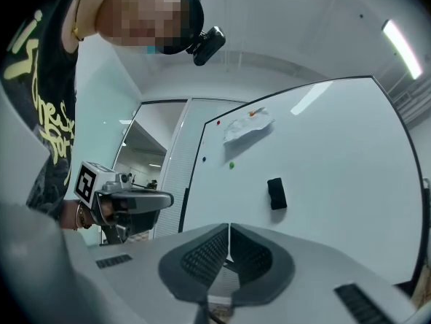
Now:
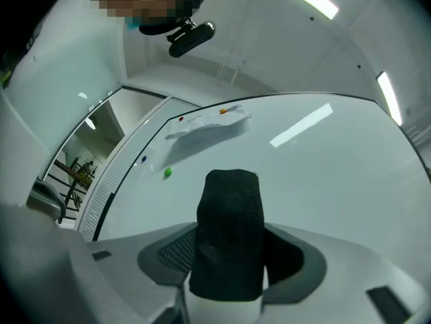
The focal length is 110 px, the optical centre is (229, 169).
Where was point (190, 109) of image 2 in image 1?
[212, 104]
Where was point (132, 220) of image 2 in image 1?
[215, 196]
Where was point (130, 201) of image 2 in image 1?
[208, 187]
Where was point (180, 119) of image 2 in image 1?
[218, 122]
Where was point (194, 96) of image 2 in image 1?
[210, 90]
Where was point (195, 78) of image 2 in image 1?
[203, 72]
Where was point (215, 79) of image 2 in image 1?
[221, 67]
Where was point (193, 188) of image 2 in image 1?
[253, 168]
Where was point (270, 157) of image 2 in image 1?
[291, 144]
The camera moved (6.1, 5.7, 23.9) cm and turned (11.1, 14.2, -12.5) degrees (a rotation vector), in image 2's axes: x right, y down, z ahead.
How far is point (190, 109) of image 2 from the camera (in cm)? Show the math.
Same point in image 1: (212, 104)
Lens distortion: too large to triangulate
Estimated depth ≈ 124.0 cm
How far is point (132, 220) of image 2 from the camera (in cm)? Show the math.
Same point in image 1: (215, 196)
Lens distortion: too large to triangulate
Estimated depth ≈ 26.7 cm
